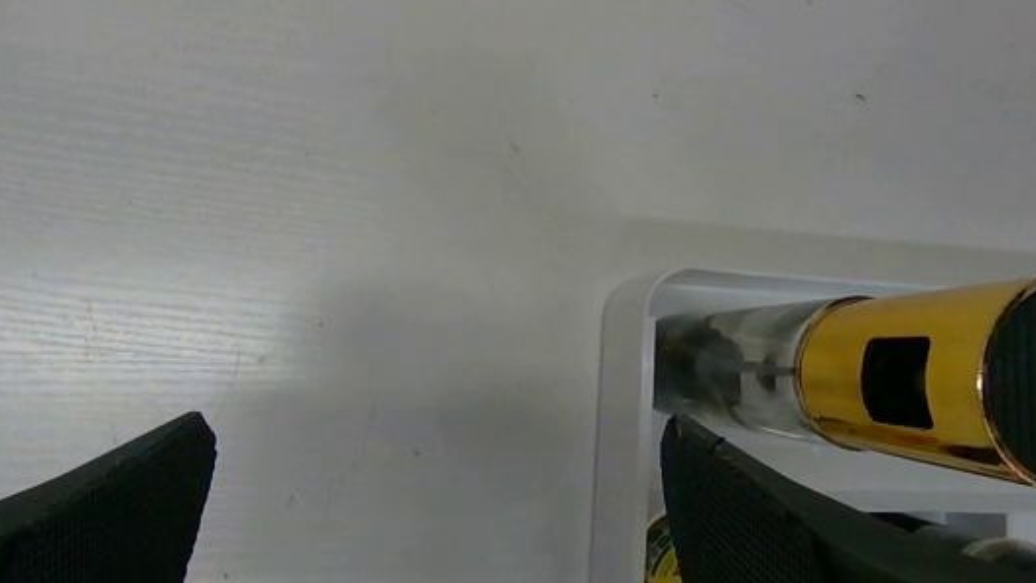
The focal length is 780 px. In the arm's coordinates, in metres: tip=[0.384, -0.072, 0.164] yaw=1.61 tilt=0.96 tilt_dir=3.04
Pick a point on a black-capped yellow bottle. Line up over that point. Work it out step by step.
Black-capped yellow bottle: pixel (906, 381)
Where the gripper would land: (372, 405)
Error right in the image: about 0.102 m
Error up in the image: about 0.009 m
Image right, in the arm's axes = (cos(yaw), sin(yaw)) = (cos(1.61), sin(1.61)) = (-0.039, 0.999)
Image up, in the arm's axes = (-sin(yaw), cos(yaw)) = (-0.999, -0.039)
Move = error right * image right + error up * image up = 0.102 * (-0.039, 0.999) + 0.009 * (-0.999, -0.039) = (-0.013, 0.102) m
Target = tip + move = (0.384, -0.072) + (-0.013, 0.102) = (0.371, 0.030) m
Length of the move = sqrt((-0.013)^2 + 0.102^2) = 0.103 m
Lined up before moving (within 0.02 m)? 0.103 >= 0.02, so no
